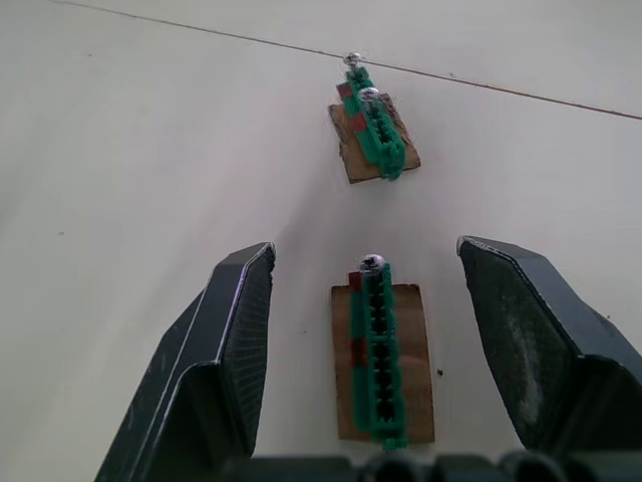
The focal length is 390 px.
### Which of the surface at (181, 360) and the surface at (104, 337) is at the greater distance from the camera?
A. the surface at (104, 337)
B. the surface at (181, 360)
A.

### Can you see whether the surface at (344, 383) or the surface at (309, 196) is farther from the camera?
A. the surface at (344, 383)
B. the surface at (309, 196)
B.

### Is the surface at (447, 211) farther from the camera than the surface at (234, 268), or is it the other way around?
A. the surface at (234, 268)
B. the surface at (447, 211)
B.

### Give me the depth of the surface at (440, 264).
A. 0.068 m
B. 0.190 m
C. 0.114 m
C.

